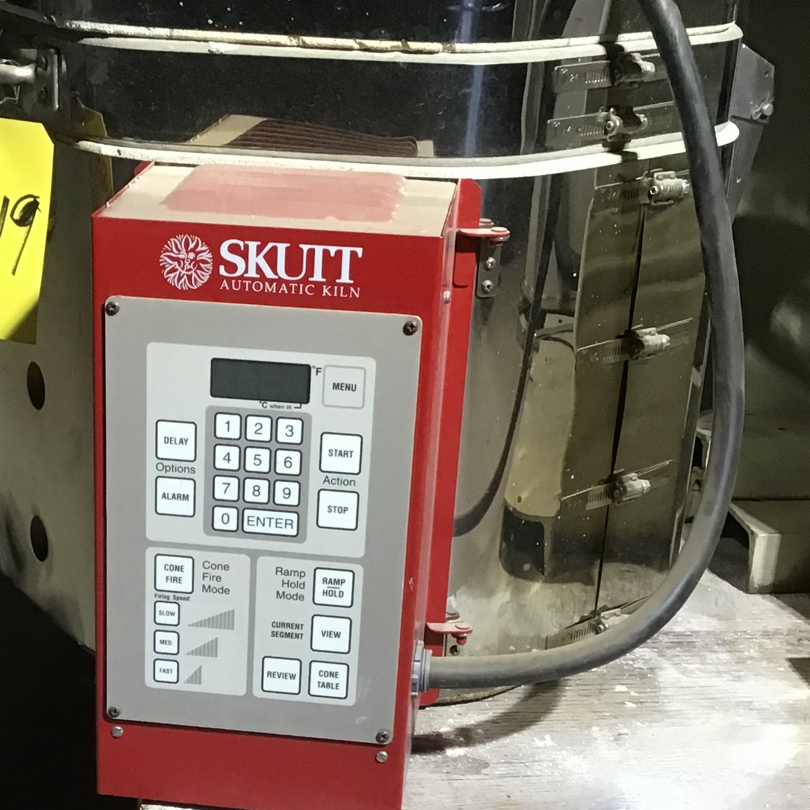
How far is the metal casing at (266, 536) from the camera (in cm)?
75.5
